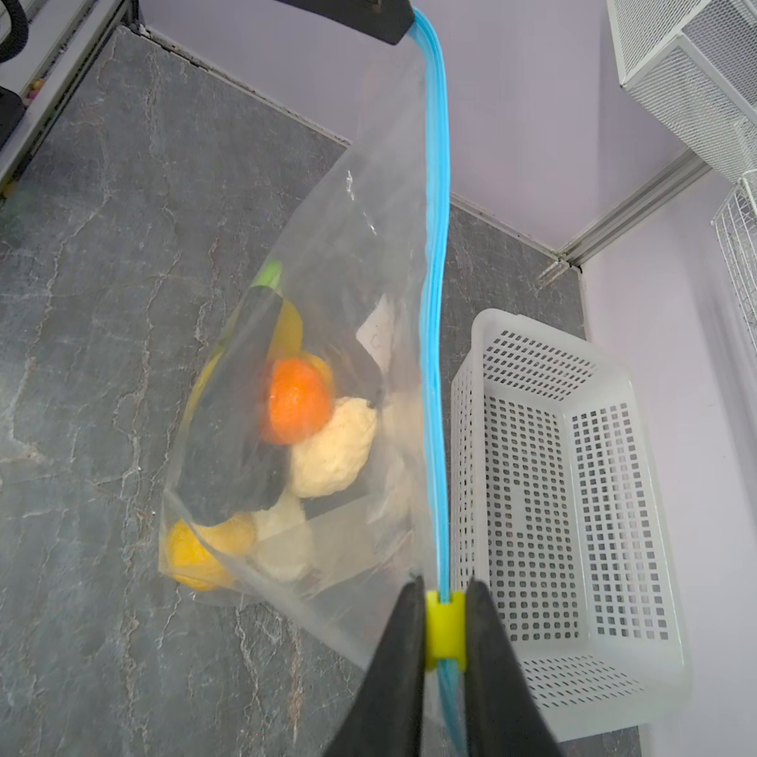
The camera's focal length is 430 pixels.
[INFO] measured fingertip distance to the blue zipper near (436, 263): 7.3 centimeters
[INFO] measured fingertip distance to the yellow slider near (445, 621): 1.0 centimeters
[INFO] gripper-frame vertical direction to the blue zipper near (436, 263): up
